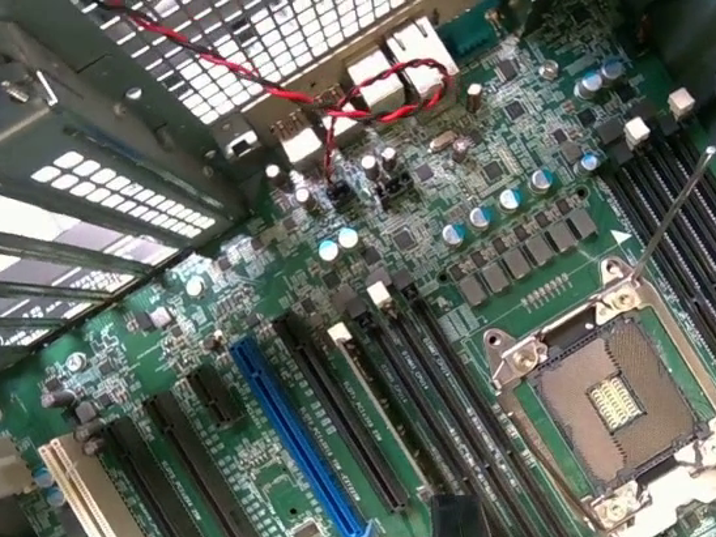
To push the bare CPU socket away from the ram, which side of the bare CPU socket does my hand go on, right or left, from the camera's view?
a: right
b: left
b

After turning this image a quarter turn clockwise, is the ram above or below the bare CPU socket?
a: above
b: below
a

